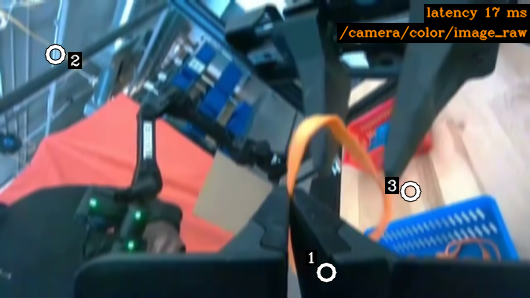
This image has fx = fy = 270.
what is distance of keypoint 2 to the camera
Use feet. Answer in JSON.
{"result_ft": 10.8}
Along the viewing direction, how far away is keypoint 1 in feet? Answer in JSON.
{"result_ft": 0.2}
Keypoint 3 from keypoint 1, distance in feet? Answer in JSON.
{"result_ft": 1.3}
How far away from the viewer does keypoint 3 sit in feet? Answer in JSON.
{"result_ft": 1.3}
